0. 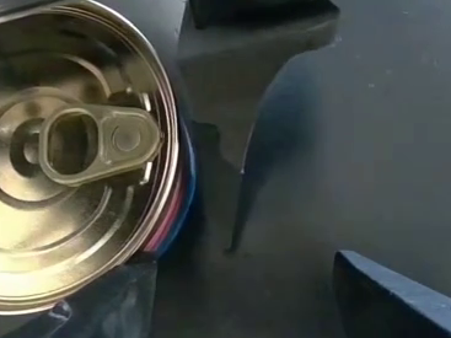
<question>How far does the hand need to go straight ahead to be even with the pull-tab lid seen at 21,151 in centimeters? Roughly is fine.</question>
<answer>2 cm</answer>
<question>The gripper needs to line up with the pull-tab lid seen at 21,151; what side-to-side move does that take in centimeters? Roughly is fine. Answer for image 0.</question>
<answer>left: 7 cm</answer>
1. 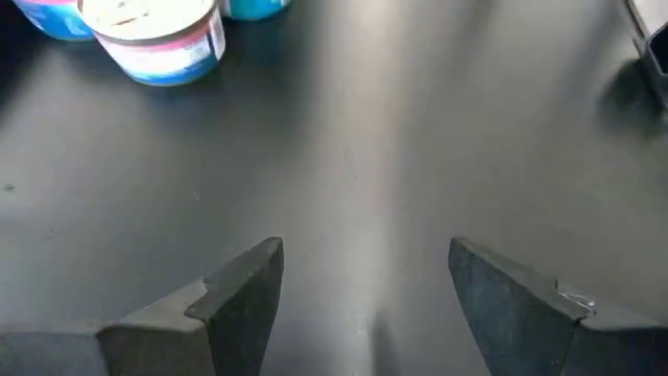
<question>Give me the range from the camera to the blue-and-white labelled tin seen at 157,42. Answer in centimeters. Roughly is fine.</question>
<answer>20 cm</answer>
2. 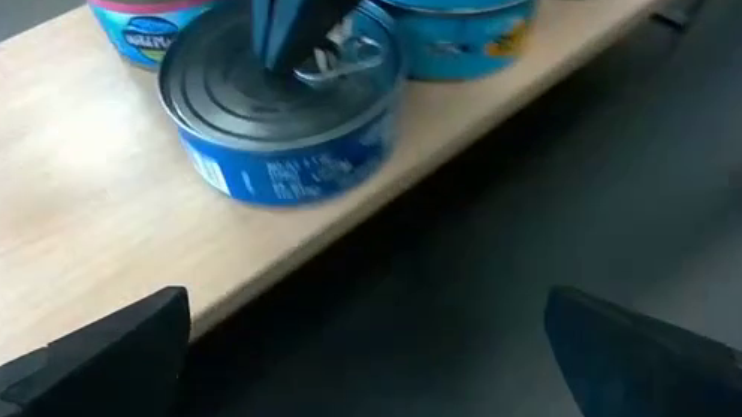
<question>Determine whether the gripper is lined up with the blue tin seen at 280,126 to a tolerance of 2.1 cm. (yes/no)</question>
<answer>no</answer>
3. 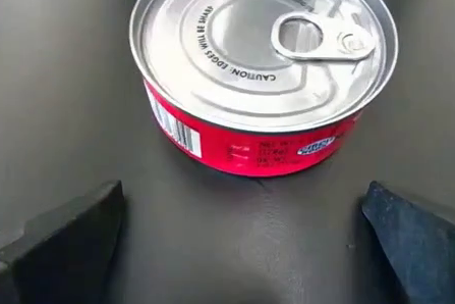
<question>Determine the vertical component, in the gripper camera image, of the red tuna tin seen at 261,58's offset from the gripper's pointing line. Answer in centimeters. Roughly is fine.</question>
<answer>up: 4 cm</answer>
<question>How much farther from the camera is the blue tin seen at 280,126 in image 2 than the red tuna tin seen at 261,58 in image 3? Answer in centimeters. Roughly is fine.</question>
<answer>6 cm</answer>
